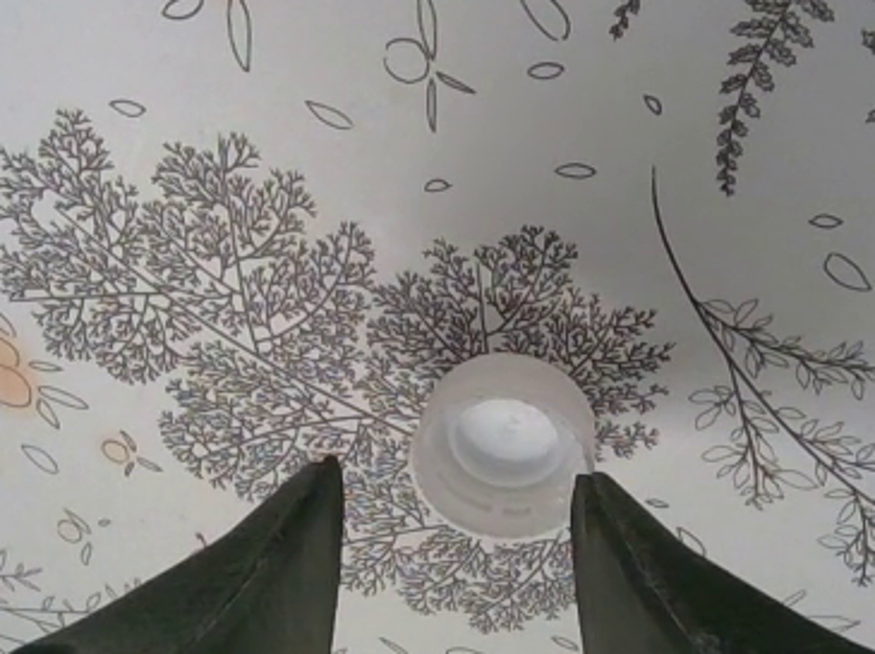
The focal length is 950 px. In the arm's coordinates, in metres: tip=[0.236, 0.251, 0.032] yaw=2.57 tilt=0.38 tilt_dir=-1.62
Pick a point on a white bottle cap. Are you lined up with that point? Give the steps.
White bottle cap: at (507, 446)
Where the gripper would land: (471, 441)
Gap right in the picture ≈ 0.006 m
Gap up in the picture ≈ -0.001 m
Picture right, in the arm's axes = (cos(yaw), sin(yaw)) = (cos(2.57), sin(2.57)) = (-0.841, 0.541)
Picture up, in the arm's axes = (-sin(yaw), cos(yaw)) = (-0.541, -0.841)
Move = gap right × picture right + gap up × picture up = 0.006 × (-0.841, 0.541) + (-0.001) × (-0.541, -0.841) = (-0.005, 0.004) m
Goal = tip + move = (0.236, 0.251) + (-0.005, 0.004) = (0.231, 0.255) m
Distance to move = √((-0.005)² + 0.004²) = 0.006 m
Lined up (within 0.02 m)? 0.006 < 0.02, so yes
